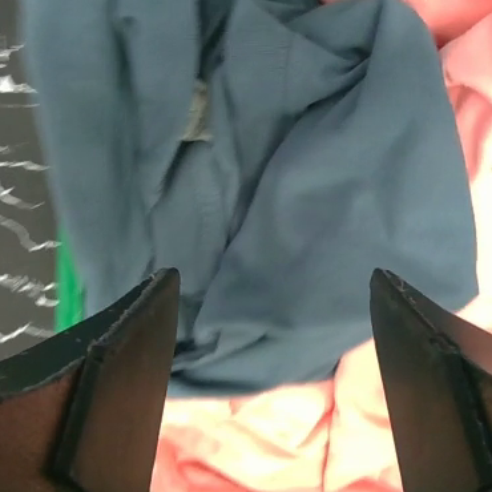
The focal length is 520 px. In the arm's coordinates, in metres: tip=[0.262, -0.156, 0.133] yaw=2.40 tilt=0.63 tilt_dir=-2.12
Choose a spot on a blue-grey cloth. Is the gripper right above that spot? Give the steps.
Blue-grey cloth: pixel (307, 170)
Where the gripper would land: (292, 235)
Gap right in the image: about 0.006 m
Gap up in the image: about 0.025 m
Image right, in the arm's axes = (cos(yaw), sin(yaw)) = (cos(2.40), sin(2.40)) = (-0.737, 0.675)
Image up, in the arm's axes = (-sin(yaw), cos(yaw)) = (-0.675, -0.737)
Move = gap right * image right + gap up * image up = 0.006 * (-0.737, 0.675) + 0.025 * (-0.675, -0.737) = (-0.021, -0.014) m
Target = tip + move = (0.262, -0.156) + (-0.021, -0.014) = (0.241, -0.170) m
Distance to move = sqrt((-0.021)^2 + (-0.014)^2) = 0.025 m
Lined up (within 0.02 m)? 0.025 >= 0.02, so no
